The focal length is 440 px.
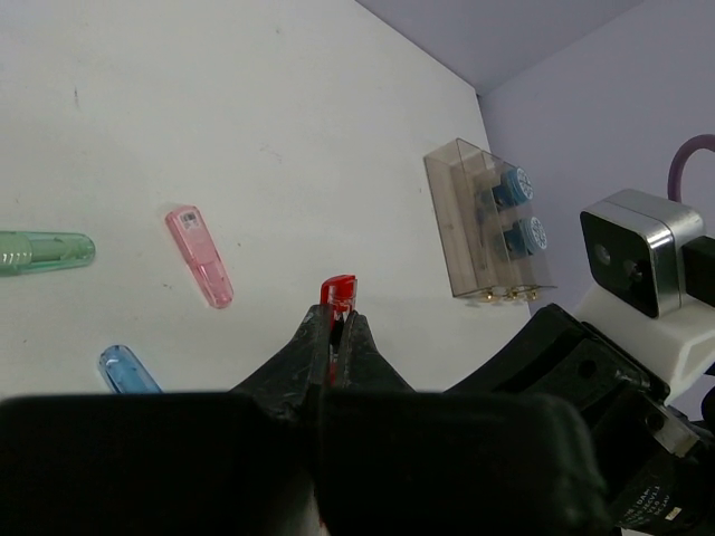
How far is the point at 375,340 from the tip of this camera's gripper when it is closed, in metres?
0.337

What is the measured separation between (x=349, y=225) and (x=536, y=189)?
516mm

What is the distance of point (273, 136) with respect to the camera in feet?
1.474

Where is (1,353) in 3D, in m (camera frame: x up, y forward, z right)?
(-0.046, 0.248, -0.203)

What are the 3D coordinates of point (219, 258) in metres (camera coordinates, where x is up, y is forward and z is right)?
(0.011, 0.357, -0.112)

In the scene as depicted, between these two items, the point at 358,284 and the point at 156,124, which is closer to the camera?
the point at 156,124

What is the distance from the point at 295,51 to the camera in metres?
0.513

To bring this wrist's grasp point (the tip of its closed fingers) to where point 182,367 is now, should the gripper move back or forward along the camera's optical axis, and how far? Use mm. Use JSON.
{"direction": "forward", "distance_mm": 171}

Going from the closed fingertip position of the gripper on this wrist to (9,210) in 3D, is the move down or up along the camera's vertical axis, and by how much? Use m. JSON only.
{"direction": "up", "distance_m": 0.055}

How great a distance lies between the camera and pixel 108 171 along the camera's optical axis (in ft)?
1.045

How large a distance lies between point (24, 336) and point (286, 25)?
0.435 m

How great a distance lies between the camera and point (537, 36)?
79.1 cm

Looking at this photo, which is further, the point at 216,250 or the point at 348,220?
the point at 348,220

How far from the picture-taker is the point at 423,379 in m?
0.524

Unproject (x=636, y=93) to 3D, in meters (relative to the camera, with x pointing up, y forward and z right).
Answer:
(0.306, 0.743, 0.477)

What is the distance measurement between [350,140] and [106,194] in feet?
1.010

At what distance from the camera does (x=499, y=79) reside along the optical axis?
89.7 cm

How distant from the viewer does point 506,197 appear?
754 millimetres

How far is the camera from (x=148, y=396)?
0.112 ft

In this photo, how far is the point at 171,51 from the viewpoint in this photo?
0.386 m

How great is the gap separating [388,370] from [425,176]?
59.3 cm

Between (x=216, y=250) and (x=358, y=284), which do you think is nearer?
(x=216, y=250)

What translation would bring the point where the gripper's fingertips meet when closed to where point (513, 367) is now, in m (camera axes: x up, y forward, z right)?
(-0.024, 0.037, 0.072)

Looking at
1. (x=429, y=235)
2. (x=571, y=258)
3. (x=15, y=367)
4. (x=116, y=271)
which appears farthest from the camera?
(x=571, y=258)

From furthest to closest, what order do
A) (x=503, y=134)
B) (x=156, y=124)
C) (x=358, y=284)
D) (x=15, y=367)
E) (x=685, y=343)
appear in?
(x=503, y=134), (x=358, y=284), (x=156, y=124), (x=15, y=367), (x=685, y=343)

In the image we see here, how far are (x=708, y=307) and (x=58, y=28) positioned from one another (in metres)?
0.431

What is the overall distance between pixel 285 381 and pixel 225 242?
310 millimetres
